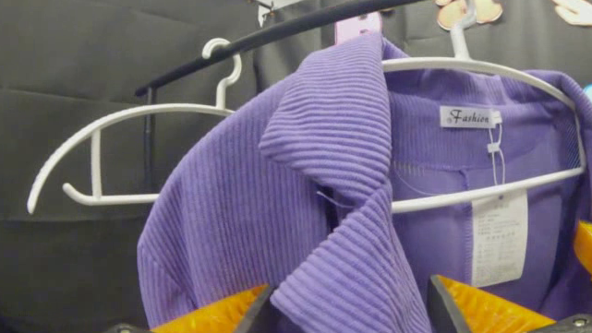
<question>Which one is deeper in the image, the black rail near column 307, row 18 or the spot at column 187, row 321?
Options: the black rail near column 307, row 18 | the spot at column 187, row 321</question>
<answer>the black rail near column 307, row 18</answer>
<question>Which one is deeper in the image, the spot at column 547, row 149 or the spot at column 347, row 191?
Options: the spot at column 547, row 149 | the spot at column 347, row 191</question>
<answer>the spot at column 547, row 149</answer>
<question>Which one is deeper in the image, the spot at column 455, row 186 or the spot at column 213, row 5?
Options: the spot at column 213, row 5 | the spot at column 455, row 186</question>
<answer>the spot at column 213, row 5</answer>
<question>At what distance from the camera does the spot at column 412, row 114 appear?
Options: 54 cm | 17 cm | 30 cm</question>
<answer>17 cm</answer>
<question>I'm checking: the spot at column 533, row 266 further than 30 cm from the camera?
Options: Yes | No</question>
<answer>No</answer>
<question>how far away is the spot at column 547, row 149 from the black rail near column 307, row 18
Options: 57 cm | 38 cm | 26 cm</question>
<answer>26 cm</answer>
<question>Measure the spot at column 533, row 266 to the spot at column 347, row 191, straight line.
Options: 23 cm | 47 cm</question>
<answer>23 cm</answer>
